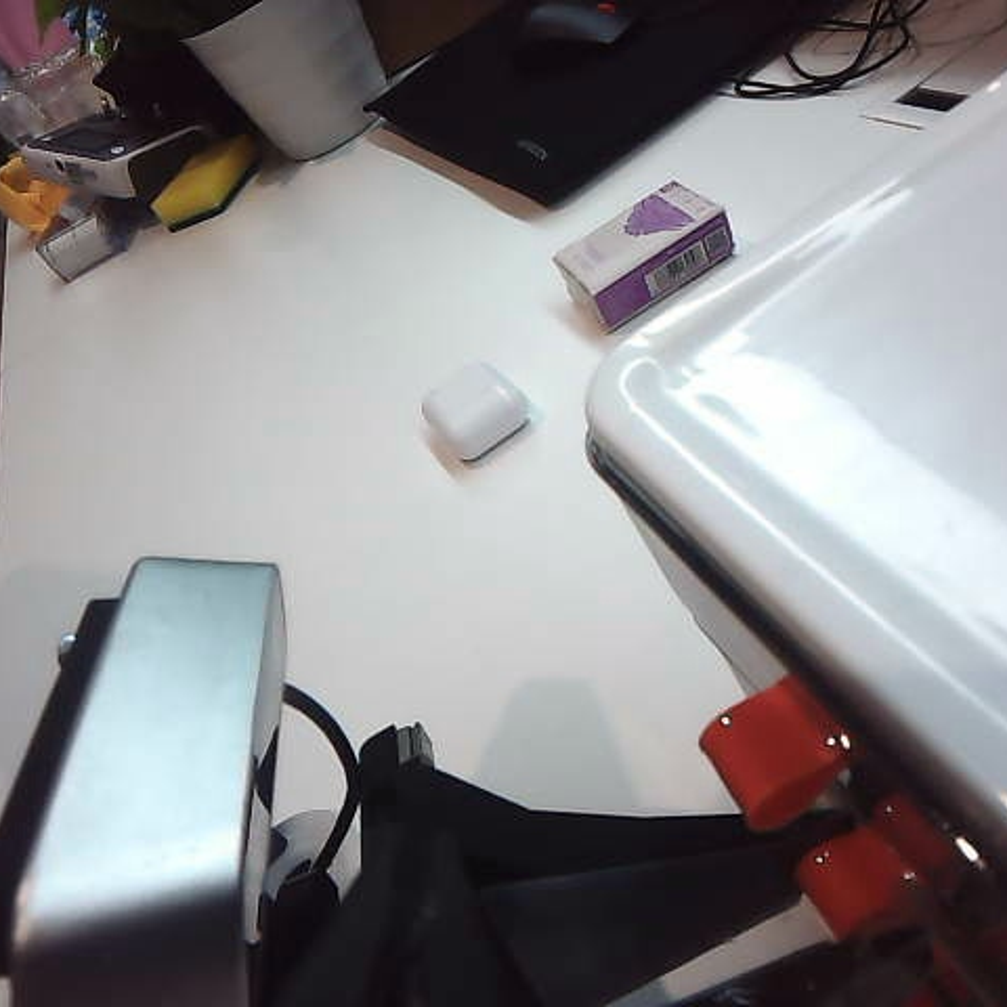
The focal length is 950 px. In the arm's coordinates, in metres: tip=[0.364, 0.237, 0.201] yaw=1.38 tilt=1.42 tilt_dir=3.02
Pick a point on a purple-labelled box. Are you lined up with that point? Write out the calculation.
Purple-labelled box: at (672, 236)
Going straight down, the gripper lands: below the image
Gap right in the image ≈ 0.028 m
Gap up in the image ≈ 0.372 m
Image right, in the arm's axes = (cos(yaw), sin(yaw)) = (cos(1.38), sin(1.38)) = (0.190, 0.982)
Image up, in the arm's axes = (-sin(yaw), cos(yaw)) = (-0.982, 0.190)
Move = gap right * image right + gap up * image up = 0.028 * (0.190, 0.982) + 0.372 * (-0.982, 0.190) = (-0.360, 0.098) m
New position = tip + move = (0.364, 0.237) + (-0.360, 0.098) = (0.004, 0.335) m
Distance to move = sqrt((-0.360)^2 + 0.098^2) = 0.373 m
Lined up (within 0.02 m)? 0.373 >= 0.02, so no
